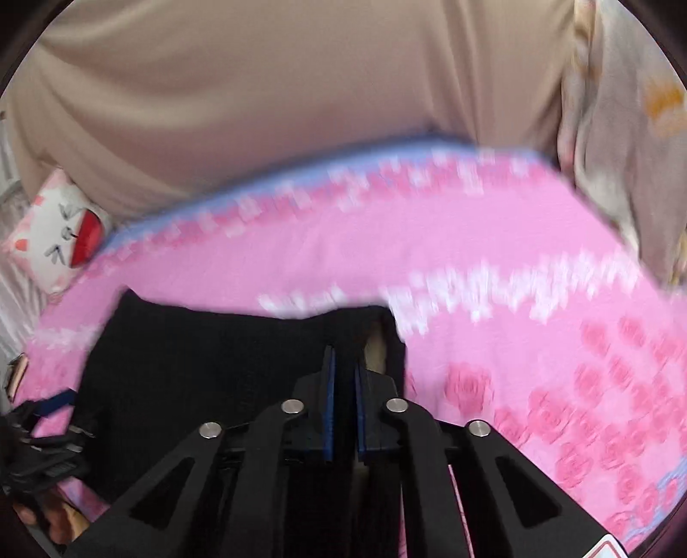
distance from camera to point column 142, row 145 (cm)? Estimated at 36.2 cm.
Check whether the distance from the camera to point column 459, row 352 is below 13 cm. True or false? false
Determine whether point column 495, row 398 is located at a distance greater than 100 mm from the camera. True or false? true
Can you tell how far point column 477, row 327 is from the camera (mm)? About 194 mm.
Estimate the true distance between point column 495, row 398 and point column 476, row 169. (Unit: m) Estimated: 0.373 m.
